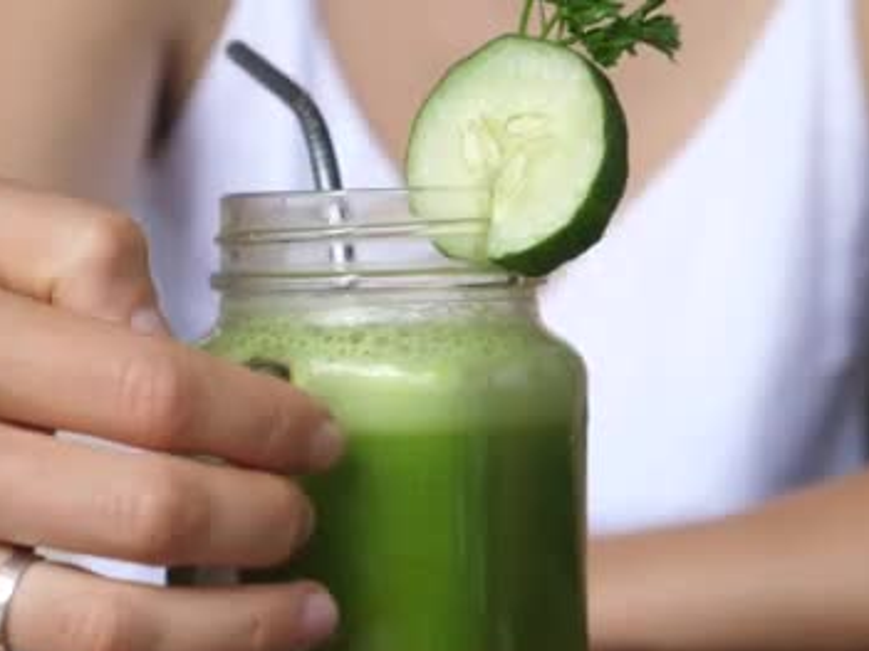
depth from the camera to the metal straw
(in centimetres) 56.8 cm
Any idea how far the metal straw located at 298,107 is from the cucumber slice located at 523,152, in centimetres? 5.8 cm
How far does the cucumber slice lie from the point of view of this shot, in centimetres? 53.3 cm
